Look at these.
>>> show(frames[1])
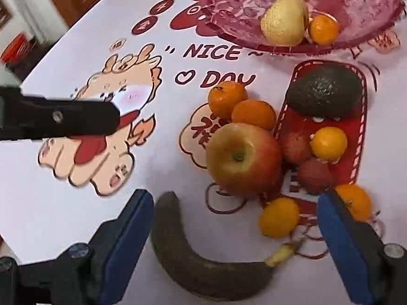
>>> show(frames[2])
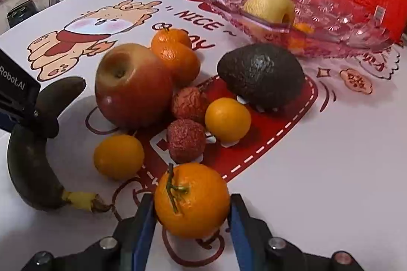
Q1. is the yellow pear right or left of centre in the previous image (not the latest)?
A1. right

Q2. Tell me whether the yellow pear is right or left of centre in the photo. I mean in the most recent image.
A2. right

